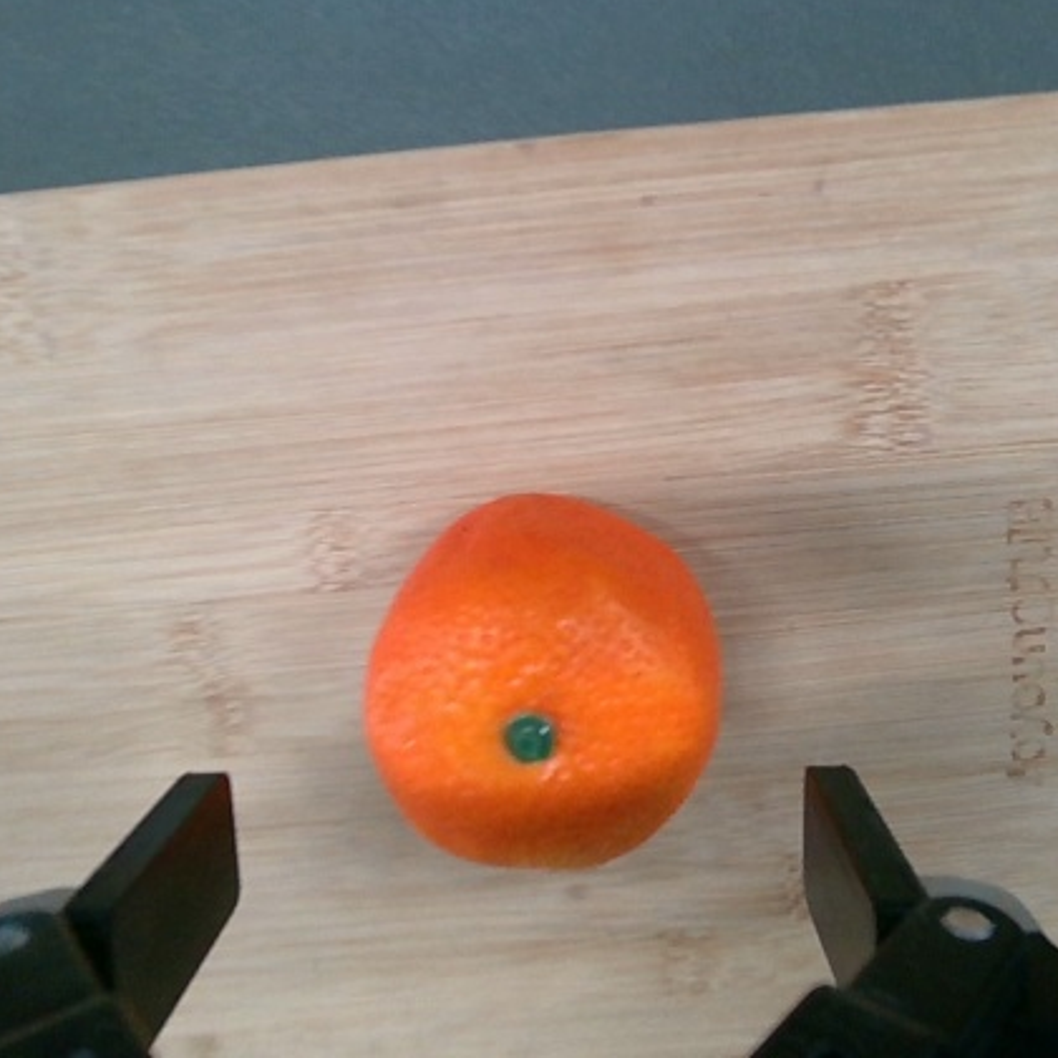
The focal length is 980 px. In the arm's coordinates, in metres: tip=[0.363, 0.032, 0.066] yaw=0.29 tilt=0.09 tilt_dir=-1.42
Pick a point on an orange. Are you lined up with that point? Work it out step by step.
Orange: at (540, 681)
Spot straight below the gripper: (525, 818)
Error right in the image ~ 0.003 m
Error up in the image ~ 0.025 m
Image right, in the arm's axes = (cos(yaw), sin(yaw)) = (cos(0.29), sin(0.29)) = (0.958, 0.286)
Image up, in the arm's axes = (-sin(yaw), cos(yaw)) = (-0.286, 0.958)
Move = error right * image right + error up * image up = 0.003 * (0.958, 0.286) + 0.025 * (-0.286, 0.958) = (-0.004, 0.025) m
Target = tip + move = (0.363, 0.032) + (-0.004, 0.025) = (0.359, 0.057) m
Length of the move = sqrt((-0.004)**2 + 0.025**2) = 0.025 m
Lined up (within 0.02 m)? 0.025 >= 0.02, so no
